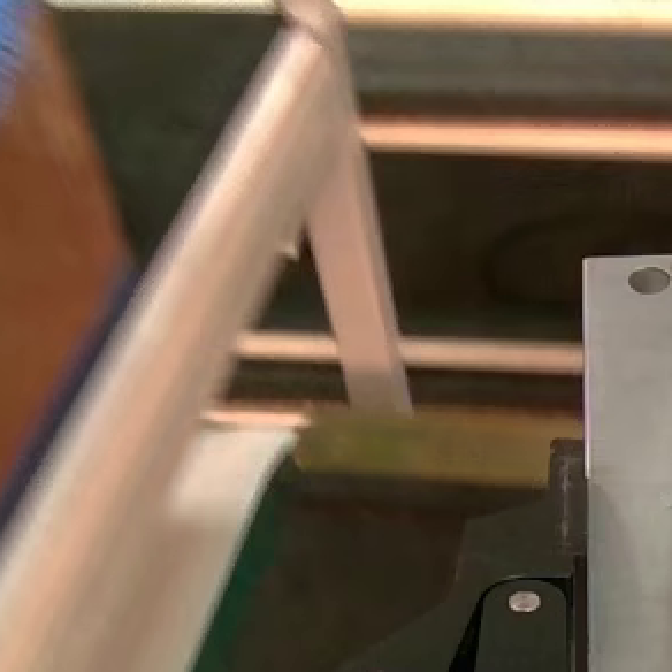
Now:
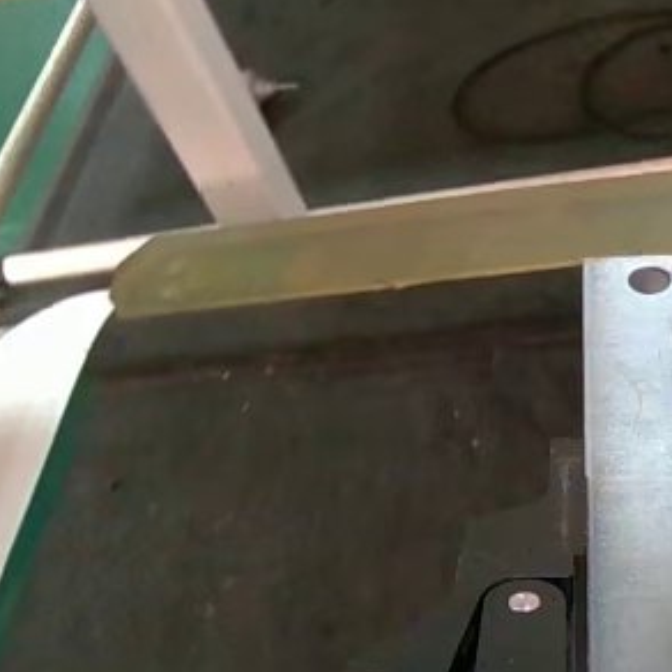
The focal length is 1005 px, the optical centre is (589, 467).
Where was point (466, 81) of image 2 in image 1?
[494, 247]
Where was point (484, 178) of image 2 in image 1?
[498, 334]
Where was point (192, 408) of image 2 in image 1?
[349, 538]
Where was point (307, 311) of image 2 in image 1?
[431, 485]
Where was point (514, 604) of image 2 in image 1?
on the gripper
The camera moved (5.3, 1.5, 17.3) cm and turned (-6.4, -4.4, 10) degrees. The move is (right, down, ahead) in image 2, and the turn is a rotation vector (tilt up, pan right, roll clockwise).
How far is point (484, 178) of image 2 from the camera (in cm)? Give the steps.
Same point in image 1: (498, 334)
Lens distortion: small
With the camera's turn undone = (498, 334) rotated by (6.4, 4.4, -10) degrees = (542, 231)
Shift in x = 542 - 484 = 58 px
Pixels from centre = 542 - 589 = -47 px
Depth = (focal length × move right - pixels from centre × move ahead) / shift = (1005 × 5.3 - (-47) × 17.3) / 58 = (5326.5 - (-813.1)) / 58 = 6139.6 / 58 = 105.9 cm
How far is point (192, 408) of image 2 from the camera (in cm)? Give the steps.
Same point in image 1: (349, 538)
Lens distortion: small
With the camera's turn undone = (349, 538) rotated by (6.4, 4.4, -10) degrees = (436, 459)
Shift in x = 436 - 192 = 244 px
Pixels from centre = 436 - 589 = -153 px
Depth = (focal length × move right - pixels from centre × move ahead) / shift = (1005 × 5.3 - (-153) × 17.3) / 244 = (5326.5 - (-2646.9)) / 244 = 7973.4 / 244 = 32.7 cm
